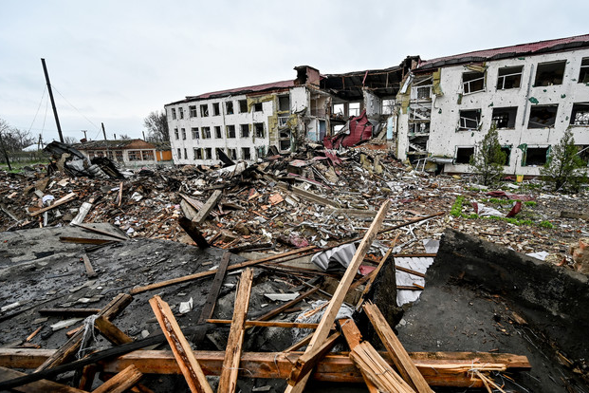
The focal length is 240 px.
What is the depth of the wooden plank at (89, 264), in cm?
365.0
